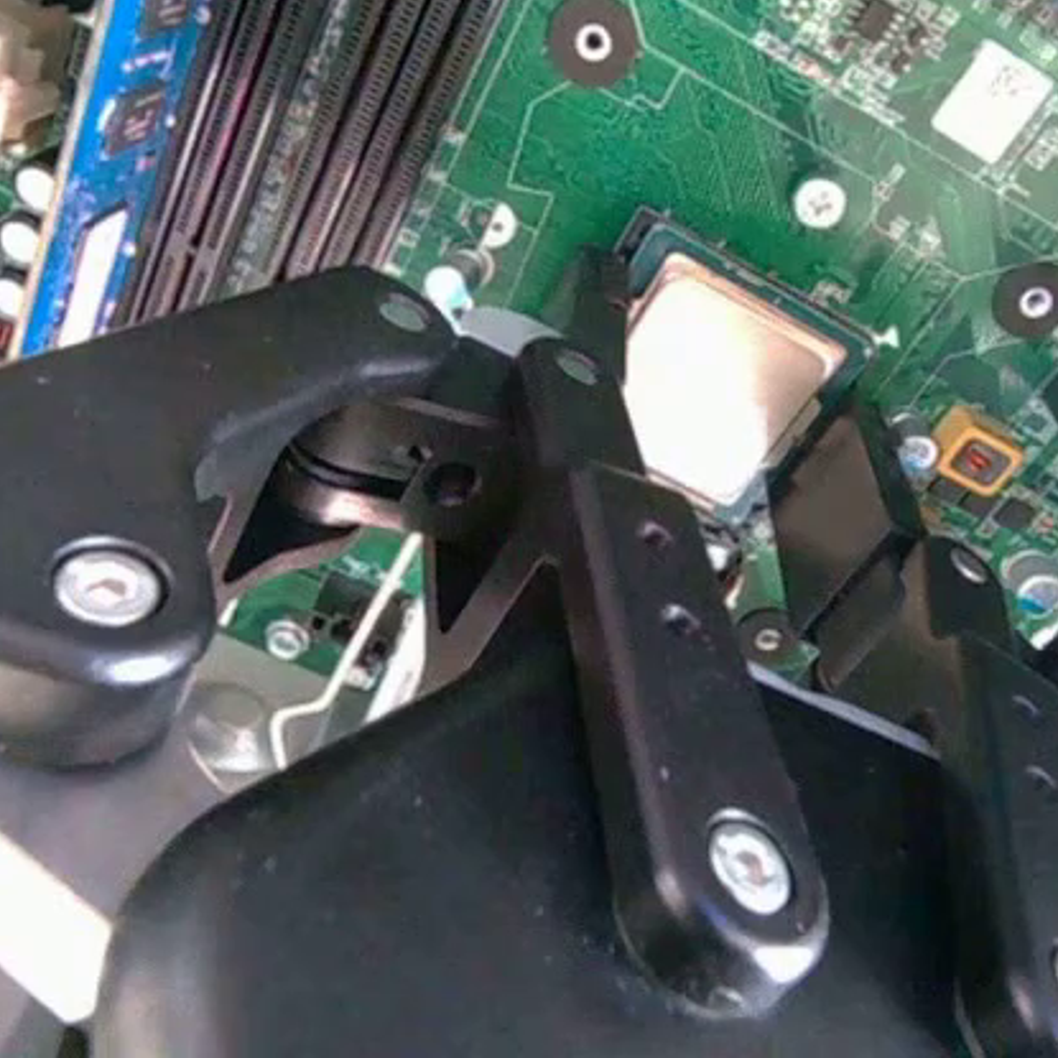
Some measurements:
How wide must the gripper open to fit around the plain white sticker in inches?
approx. 0.4 inches
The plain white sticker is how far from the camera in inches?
approx. 5.4 inches
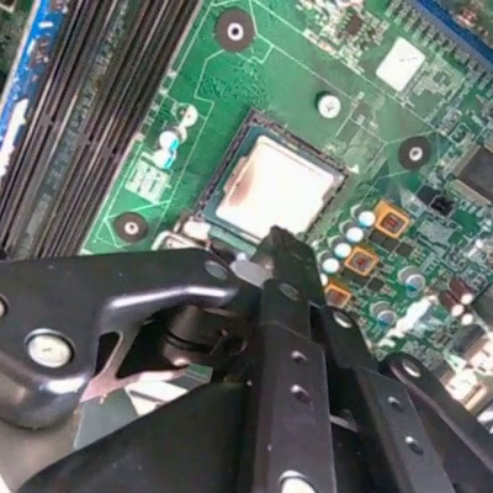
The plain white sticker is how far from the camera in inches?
approx. 6.2 inches
